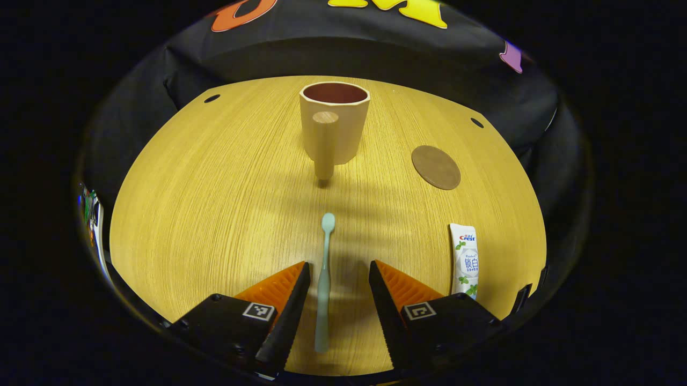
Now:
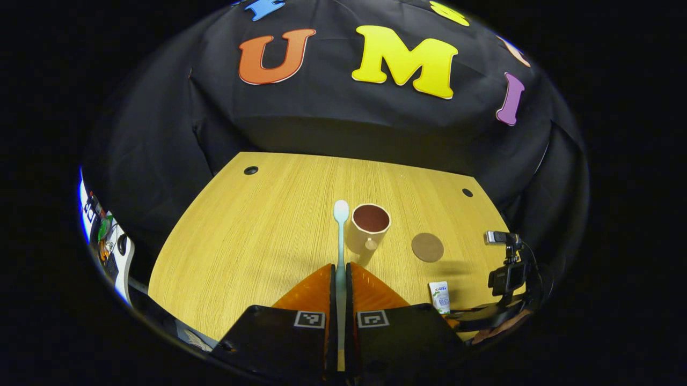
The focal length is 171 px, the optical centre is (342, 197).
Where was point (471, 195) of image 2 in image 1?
[482, 126]
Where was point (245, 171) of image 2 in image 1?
[205, 101]
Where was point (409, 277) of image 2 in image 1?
[411, 208]
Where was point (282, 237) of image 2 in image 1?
[222, 153]
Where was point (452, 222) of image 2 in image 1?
[464, 145]
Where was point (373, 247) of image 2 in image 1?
[332, 127]
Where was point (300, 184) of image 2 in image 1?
[262, 100]
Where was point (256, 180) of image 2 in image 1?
[216, 108]
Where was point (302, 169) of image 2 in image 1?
[270, 89]
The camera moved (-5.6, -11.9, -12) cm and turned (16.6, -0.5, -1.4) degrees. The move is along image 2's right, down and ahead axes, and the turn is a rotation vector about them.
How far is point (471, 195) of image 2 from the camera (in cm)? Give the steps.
Same point in image 1: (482, 126)
Lens distortion: too large to triangulate
Depth ≈ 53.2 cm
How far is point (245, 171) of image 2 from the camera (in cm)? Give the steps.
Same point in image 1: (205, 101)
Lens distortion: too large to triangulate
Depth ≈ 51.7 cm
